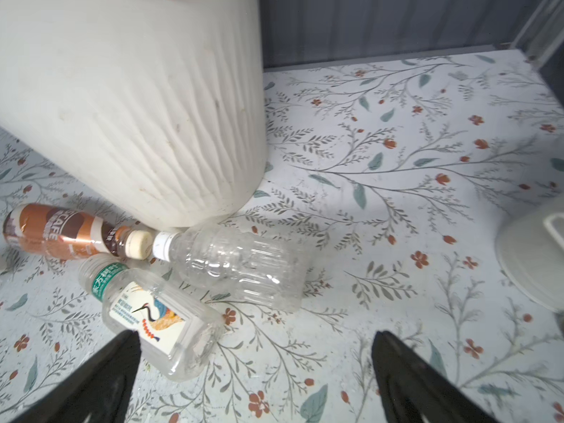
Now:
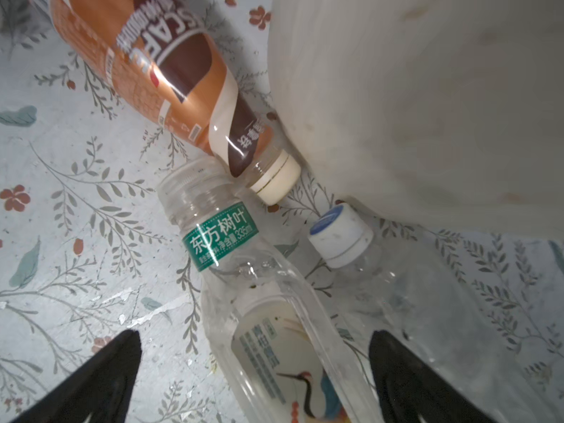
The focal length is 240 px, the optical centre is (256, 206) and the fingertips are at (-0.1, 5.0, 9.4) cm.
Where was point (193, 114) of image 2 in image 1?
[82, 242]
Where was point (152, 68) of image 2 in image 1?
[58, 236]
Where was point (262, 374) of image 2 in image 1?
[125, 316]
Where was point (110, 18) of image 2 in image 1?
[38, 231]
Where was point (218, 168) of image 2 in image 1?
[102, 255]
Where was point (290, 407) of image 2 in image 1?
[141, 323]
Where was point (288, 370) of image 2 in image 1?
[137, 307]
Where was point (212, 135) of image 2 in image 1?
[95, 245]
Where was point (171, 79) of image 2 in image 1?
[67, 236]
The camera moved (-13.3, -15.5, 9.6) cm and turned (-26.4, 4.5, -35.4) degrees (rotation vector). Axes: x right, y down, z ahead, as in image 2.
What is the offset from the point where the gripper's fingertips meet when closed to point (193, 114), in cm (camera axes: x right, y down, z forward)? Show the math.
In image 1: (82, 242)
Lens distortion: small, but non-square pixels can throw off triangulation
Estimated depth ≈ 12.2 cm
Right of the camera ≈ -3.2 cm
Down from the camera ≈ -4.4 cm
Offset = (right, down, depth) − fingertips = (-3.2, -4.4, 12.2) − (-0.1, 5.0, 9.4) = (-3.1, -9.4, 2.8) cm
Between the fingers? no
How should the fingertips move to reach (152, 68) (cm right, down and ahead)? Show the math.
In image 1: (58, 236)
Lens distortion: small, but non-square pixels can throw off triangulation
Estimated depth ≈ 11.1 cm
Right of the camera ≈ -4.8 cm
Down from the camera ≈ -6.0 cm
Offset = (right, down, depth) − fingertips = (-4.8, -6.0, 11.1) − (-0.1, 5.0, 9.4) = (-4.7, -11.0, 1.7) cm
Between the fingers? no
